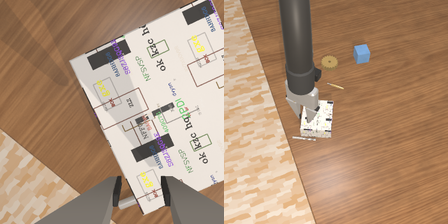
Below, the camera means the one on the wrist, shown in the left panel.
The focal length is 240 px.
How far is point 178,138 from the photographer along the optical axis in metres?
0.130

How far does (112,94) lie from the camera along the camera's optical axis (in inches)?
5.17

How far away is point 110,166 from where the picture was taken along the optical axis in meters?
0.182

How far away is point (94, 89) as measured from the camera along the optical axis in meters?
0.132

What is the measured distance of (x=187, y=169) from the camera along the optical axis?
0.131 meters

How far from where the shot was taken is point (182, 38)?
0.403ft

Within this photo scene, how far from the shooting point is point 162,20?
123 mm

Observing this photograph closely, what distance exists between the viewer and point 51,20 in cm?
17.4

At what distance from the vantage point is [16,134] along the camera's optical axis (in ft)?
0.616

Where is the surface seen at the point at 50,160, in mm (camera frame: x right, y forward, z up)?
(-45, 187, -36)
